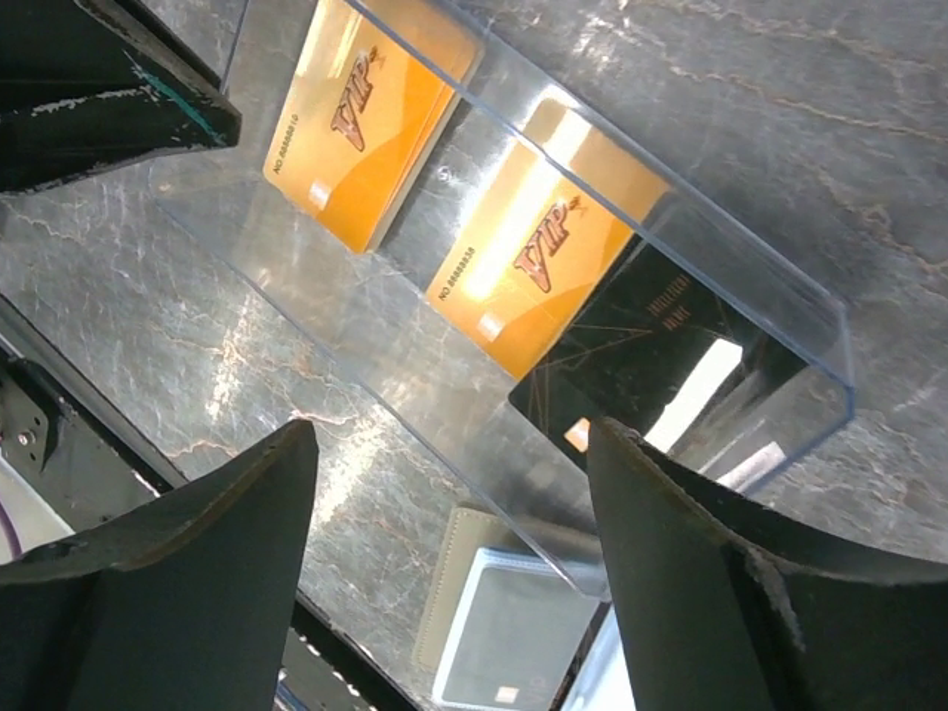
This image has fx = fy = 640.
the gold card @ (371, 104) less than 0.2m from the end effector fingertips
Return JSON. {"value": true}
